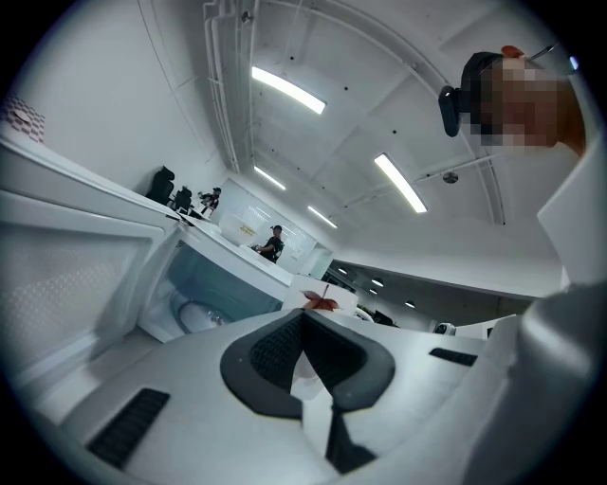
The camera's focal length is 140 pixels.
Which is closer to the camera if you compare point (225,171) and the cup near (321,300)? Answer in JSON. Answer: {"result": "cup near (321,300)"}
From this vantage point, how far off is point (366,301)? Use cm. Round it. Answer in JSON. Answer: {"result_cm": 574}
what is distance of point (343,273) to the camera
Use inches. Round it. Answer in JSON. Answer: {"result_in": 231}
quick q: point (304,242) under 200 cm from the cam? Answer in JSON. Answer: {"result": false}
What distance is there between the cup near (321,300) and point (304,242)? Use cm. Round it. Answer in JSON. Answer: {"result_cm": 545}
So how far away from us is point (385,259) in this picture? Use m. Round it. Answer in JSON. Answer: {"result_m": 3.65}
